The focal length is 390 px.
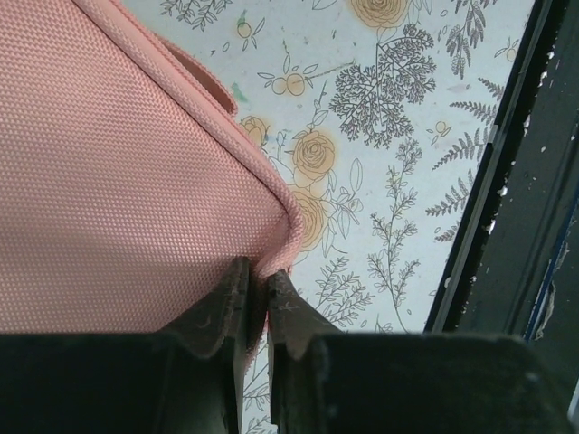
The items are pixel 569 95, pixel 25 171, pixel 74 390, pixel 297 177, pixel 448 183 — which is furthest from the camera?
pixel 569 95

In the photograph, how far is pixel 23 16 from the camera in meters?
0.11

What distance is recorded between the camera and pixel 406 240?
0.857ft

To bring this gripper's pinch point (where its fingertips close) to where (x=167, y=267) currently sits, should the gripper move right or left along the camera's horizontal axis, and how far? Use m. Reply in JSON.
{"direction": "left", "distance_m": 0.030}

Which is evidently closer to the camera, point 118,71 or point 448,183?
point 118,71

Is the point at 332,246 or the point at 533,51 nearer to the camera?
the point at 332,246

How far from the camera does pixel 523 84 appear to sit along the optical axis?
0.28m

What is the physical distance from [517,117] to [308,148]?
0.16 metres

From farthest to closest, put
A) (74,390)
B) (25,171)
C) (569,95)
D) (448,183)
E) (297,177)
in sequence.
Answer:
(569,95), (448,183), (297,177), (25,171), (74,390)

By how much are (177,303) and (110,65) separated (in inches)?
3.29

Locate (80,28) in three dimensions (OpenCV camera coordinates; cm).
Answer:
(-6.5, -5.9, 11.6)

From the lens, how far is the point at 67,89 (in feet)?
0.38

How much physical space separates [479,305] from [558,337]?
2.95 inches

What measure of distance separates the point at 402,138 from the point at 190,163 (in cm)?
16.5

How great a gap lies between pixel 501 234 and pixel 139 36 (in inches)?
10.37

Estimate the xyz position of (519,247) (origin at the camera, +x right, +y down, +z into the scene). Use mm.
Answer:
(164, 22, 287)

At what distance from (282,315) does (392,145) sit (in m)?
0.19

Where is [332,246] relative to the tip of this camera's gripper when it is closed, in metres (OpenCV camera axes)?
(0.039, -0.002, 0.097)

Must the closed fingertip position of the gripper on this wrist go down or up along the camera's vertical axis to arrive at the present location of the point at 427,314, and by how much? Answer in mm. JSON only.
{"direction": "down", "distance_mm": 46}

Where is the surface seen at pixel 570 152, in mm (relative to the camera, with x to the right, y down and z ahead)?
(202, -47, 294)

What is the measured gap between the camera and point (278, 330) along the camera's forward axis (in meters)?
0.08

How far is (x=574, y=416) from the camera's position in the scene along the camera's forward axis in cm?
31.2

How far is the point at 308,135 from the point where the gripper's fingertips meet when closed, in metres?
0.11

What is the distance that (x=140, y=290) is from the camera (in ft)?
0.44

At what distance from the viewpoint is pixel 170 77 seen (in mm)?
124

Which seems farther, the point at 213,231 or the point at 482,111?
the point at 482,111

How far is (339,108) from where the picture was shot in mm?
240
